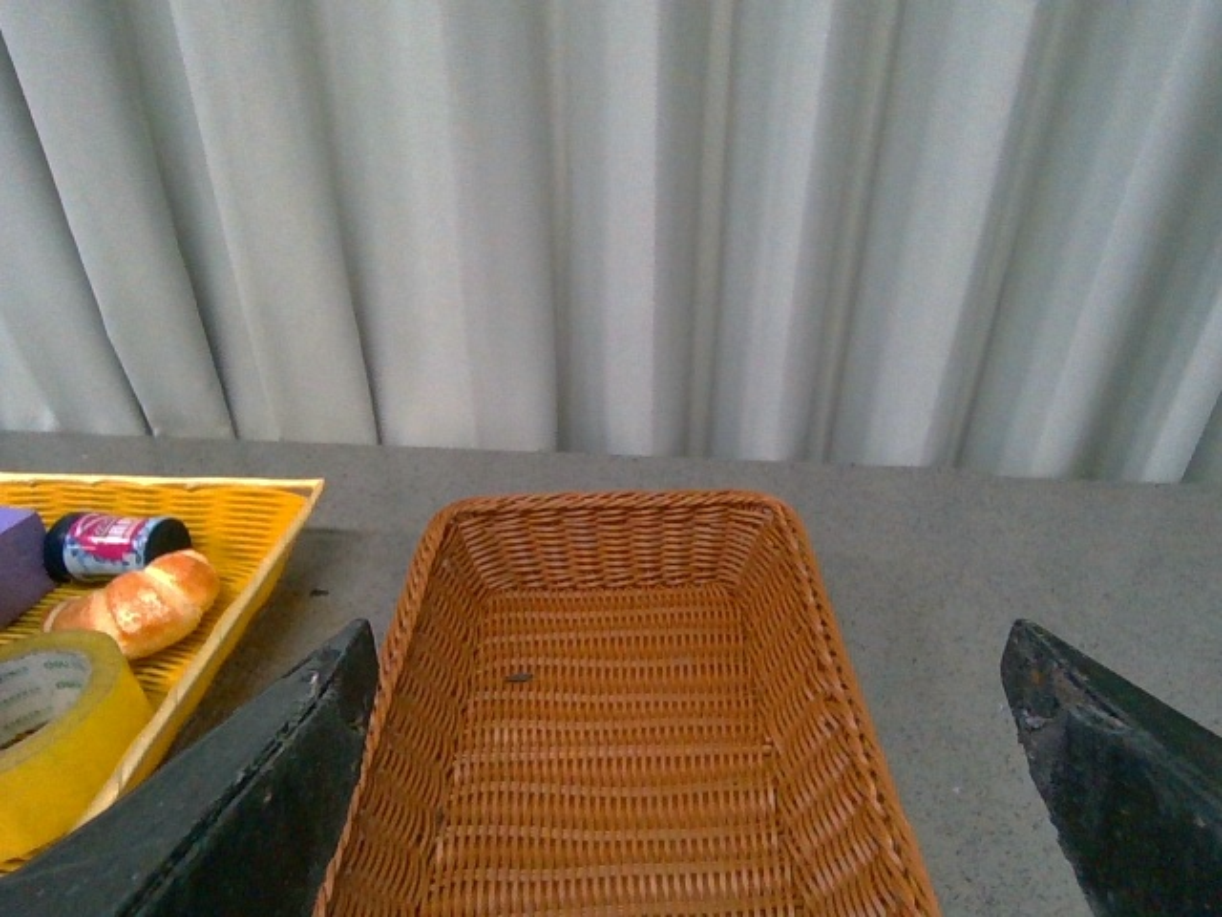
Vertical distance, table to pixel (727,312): 0.128 meters
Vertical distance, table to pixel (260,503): 0.048 meters
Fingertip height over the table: 0.270 meters
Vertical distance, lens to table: 0.339 meters
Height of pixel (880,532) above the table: 0.000 meters
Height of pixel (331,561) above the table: 0.000 meters
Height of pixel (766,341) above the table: 0.109 meters
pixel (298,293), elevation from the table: 0.156 meters
